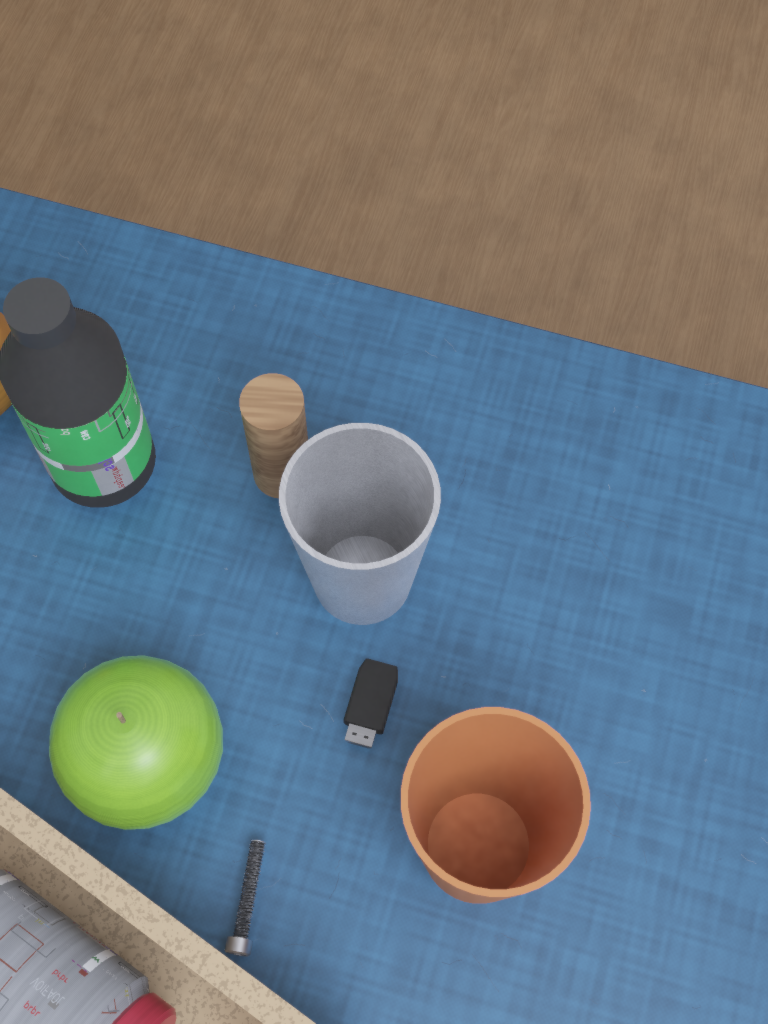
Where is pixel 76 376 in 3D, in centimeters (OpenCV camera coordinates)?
(-14.3, -6.3, 62.0)

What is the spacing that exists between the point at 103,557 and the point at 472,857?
25.0 cm

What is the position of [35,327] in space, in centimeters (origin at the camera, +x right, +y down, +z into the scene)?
(-15.5, -8.2, 59.2)

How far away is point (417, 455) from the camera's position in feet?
2.044

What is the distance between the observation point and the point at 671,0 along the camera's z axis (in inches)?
66.89

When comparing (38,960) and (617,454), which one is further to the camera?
(617,454)

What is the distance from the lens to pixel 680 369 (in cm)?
76.4

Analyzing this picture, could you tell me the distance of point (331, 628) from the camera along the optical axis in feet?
2.294

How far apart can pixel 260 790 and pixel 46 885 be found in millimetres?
111

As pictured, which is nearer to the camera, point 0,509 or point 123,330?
point 0,509

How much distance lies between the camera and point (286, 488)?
24.21 inches

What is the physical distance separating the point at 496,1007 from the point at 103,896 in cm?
19.3

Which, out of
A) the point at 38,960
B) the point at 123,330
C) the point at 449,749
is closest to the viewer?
the point at 38,960

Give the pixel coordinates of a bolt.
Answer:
(246, 902)

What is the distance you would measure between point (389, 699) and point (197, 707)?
105 mm

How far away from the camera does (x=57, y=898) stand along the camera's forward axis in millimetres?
640

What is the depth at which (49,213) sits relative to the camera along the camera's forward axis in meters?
0.806

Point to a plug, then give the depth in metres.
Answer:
[370,702], 0.673 metres

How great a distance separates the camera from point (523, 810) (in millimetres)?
646
